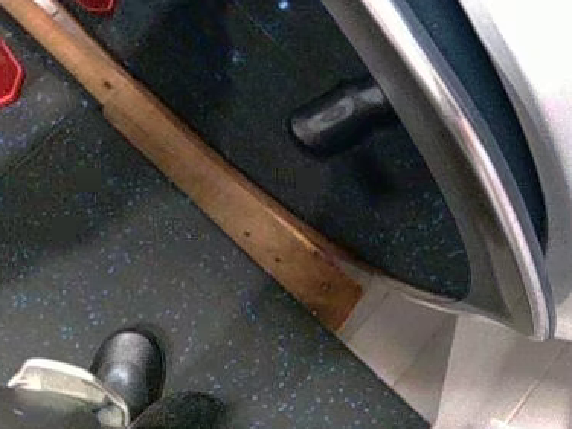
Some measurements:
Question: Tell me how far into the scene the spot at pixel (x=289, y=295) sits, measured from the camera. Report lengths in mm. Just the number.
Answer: 609

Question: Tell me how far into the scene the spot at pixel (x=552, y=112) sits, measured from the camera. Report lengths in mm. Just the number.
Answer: 149

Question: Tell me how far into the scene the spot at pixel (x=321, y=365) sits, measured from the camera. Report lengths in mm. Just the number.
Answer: 609

